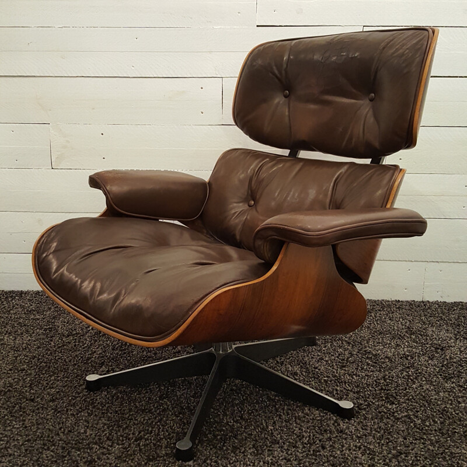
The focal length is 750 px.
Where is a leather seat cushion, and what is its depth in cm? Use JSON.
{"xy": [137, 271], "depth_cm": 164.7}
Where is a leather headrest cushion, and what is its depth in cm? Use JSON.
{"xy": [336, 91], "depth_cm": 195.8}
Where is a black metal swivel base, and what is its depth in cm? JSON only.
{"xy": [226, 370], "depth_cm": 193.1}
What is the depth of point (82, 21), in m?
2.405
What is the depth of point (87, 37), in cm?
242.0
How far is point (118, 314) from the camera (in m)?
1.561
